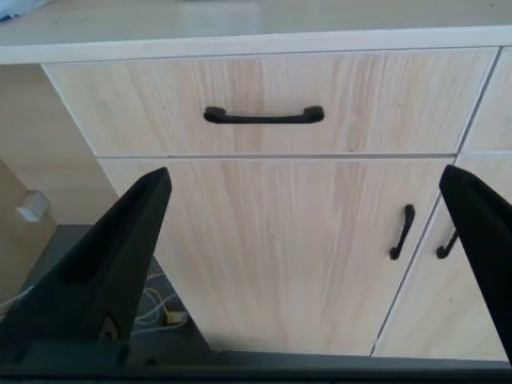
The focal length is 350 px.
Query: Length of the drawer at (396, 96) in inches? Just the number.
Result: 16.8
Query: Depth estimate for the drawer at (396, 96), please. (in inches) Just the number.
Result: 14.0
